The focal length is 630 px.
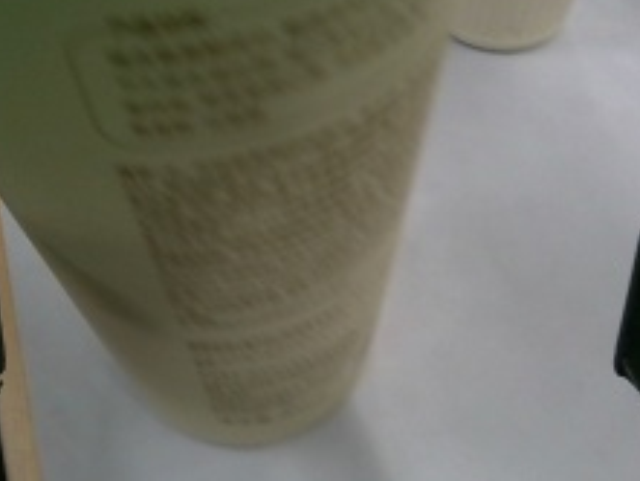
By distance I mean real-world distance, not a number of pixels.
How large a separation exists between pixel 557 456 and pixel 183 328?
4.74 inches

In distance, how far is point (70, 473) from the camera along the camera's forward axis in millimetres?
174

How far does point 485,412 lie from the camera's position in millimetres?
186

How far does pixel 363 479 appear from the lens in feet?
0.578

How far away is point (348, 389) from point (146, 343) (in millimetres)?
78

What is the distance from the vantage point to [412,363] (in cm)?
19.3

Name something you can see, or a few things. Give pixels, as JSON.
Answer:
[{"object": "green bottle", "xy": [218, 155]}]

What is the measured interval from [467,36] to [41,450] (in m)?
0.217

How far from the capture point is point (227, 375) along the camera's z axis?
12.9cm

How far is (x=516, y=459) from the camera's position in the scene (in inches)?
7.09

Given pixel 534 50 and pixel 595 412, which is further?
pixel 534 50

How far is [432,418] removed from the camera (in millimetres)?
185

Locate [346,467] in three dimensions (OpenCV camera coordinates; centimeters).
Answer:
(0.7, 6.2, 17.8)

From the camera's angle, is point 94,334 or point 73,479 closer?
point 73,479

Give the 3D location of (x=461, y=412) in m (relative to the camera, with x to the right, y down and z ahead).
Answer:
(0.039, 0.049, 0.186)

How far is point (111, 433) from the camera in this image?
0.591 ft

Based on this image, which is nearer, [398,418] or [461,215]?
[398,418]

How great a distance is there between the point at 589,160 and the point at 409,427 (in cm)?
11.8
